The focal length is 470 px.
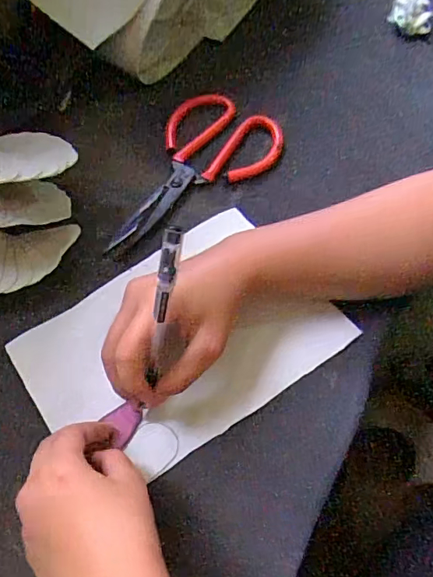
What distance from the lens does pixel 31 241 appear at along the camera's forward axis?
1.256ft

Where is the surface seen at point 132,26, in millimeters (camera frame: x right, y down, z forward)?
(-79, -239, 470)

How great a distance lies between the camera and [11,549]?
292 millimetres

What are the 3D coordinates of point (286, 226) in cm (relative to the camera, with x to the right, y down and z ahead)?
(5.2, -4.4, 36.9)

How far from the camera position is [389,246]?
38.1 centimetres

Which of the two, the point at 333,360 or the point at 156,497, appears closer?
the point at 156,497

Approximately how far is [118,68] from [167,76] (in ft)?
0.182

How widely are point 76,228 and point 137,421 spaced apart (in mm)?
167

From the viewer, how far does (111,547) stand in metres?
0.223

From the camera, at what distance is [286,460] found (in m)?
0.328

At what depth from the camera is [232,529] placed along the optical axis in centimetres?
30.6

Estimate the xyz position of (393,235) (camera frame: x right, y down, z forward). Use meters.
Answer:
(0.136, -0.039, 0.381)

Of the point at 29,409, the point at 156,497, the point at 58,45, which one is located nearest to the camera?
the point at 156,497

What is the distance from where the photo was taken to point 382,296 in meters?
0.385

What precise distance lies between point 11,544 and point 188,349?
0.586 ft

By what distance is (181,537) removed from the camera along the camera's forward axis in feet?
0.981

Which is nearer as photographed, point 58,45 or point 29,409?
point 29,409

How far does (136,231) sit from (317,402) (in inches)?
8.18

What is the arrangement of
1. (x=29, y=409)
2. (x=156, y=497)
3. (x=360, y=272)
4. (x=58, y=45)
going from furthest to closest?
(x=58, y=45) → (x=360, y=272) → (x=29, y=409) → (x=156, y=497)

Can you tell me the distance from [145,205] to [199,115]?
12.0 centimetres

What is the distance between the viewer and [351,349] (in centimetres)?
36.5

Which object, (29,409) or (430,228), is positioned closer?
(29,409)

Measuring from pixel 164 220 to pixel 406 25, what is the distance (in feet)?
1.185
